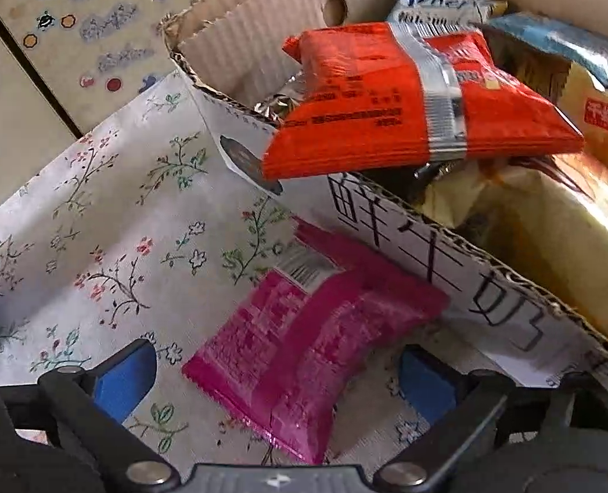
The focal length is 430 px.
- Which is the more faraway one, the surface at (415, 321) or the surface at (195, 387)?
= surface at (195, 387)
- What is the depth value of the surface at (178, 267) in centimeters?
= 20.5
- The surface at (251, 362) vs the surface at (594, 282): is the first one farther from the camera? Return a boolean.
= true
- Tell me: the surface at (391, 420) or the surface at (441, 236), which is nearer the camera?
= surface at (441, 236)
